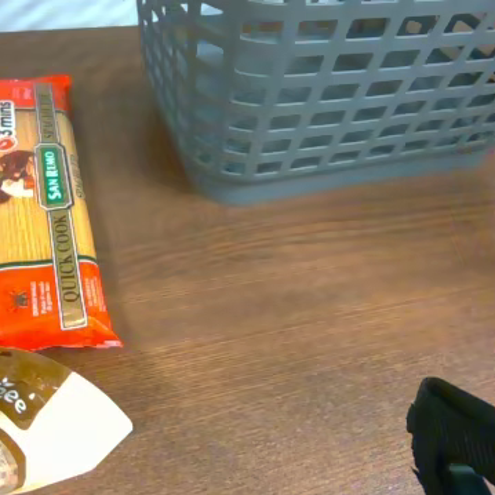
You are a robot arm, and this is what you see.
### Do you disagree or agree: the gripper isn't to the left of the orange spaghetti pack in the wrist camera image.
[1] agree
[2] disagree
1

### From the wrist camera's view, which side of the orange spaghetti pack faces toward the gripper: left or right?
[1] left
[2] right
2

